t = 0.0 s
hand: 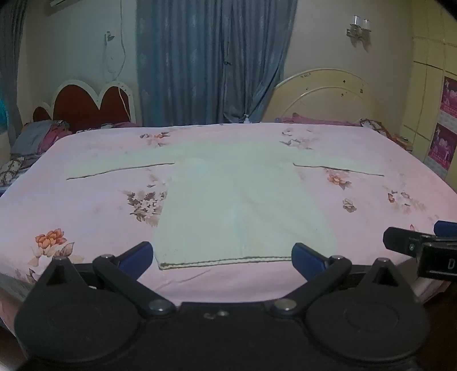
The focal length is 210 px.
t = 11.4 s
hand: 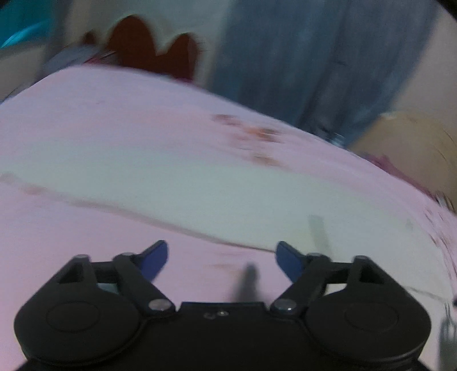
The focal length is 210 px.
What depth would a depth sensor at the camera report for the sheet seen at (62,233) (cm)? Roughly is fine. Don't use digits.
Fourteen centimetres.
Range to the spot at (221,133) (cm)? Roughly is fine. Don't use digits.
Thirty-three centimetres.
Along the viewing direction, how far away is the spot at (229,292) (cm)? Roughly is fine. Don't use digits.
Fifteen centimetres.
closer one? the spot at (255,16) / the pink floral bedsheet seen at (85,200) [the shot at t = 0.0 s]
The pink floral bedsheet seen at (85,200).
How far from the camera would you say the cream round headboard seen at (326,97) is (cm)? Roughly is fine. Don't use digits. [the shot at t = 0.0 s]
One hundred ninety-two centimetres.
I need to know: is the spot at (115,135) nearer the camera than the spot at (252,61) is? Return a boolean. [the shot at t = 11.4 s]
True
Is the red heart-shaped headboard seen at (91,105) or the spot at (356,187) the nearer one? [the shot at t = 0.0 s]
The spot at (356,187).
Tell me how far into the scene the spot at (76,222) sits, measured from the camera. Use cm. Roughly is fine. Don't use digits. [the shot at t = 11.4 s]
Fifteen centimetres.
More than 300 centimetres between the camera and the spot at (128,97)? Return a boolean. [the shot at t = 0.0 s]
False
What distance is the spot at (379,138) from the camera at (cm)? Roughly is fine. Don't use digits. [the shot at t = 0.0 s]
Ninety-four centimetres.
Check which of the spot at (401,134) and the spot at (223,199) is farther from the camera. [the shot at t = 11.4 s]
The spot at (401,134).
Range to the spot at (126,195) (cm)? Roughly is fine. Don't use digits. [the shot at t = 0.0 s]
Fifty-two centimetres.
